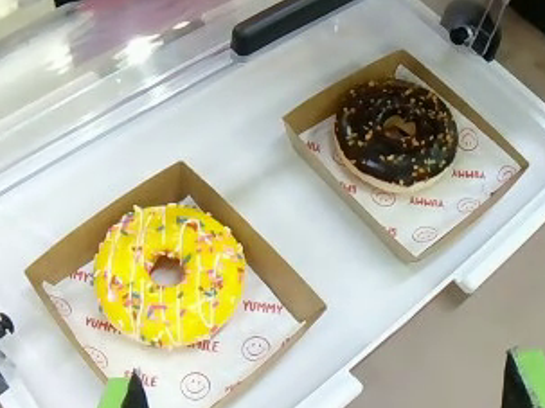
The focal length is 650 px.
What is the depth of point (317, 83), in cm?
52.5
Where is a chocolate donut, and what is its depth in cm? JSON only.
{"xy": [394, 132], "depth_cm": 47.7}
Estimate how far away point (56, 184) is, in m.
0.449
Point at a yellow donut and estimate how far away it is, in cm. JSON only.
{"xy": [155, 313], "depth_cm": 37.7}
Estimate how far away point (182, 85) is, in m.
0.281
